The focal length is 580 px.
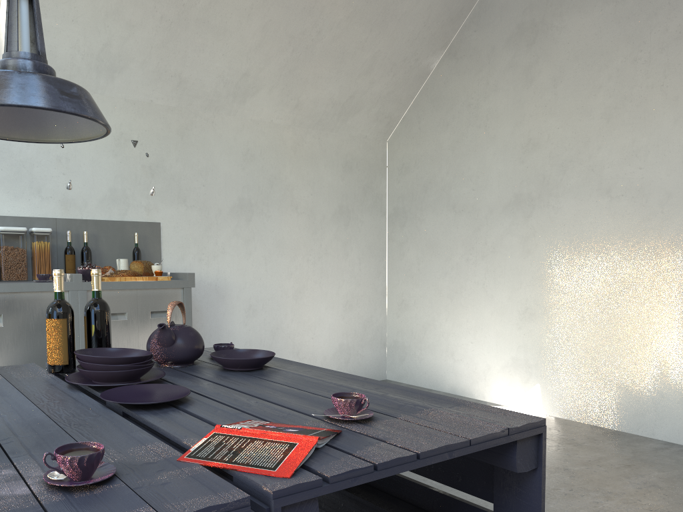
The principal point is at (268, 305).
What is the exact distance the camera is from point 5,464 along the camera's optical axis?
1.05m

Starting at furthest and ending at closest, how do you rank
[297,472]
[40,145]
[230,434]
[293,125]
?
[293,125] > [40,145] > [230,434] > [297,472]

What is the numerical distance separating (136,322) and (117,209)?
0.95 m

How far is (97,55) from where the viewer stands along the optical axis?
12.8ft

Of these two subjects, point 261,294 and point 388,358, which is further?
point 388,358

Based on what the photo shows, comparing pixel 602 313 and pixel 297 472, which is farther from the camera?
pixel 602 313

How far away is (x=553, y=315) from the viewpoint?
4.39 metres

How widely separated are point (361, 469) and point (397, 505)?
756mm

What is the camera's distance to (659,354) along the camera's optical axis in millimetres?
3803

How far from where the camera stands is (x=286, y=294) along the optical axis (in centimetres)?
513

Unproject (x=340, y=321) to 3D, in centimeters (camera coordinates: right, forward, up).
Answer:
(67, 550, -14)

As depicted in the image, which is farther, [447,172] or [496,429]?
[447,172]

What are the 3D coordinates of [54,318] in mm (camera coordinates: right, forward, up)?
(-706, 1913, -41)

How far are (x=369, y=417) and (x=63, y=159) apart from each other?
3.39m

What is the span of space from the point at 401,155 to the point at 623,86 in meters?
2.00

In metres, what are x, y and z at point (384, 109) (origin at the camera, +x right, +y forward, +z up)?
(1.07, 5.35, 1.81)

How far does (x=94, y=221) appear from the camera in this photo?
4149 millimetres

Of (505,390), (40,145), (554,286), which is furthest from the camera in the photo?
(505,390)

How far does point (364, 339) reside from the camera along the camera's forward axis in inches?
224

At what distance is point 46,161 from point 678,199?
13.5 feet

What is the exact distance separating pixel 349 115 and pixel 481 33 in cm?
123

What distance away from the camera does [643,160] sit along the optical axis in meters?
3.83

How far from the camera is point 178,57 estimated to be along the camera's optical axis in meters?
4.15
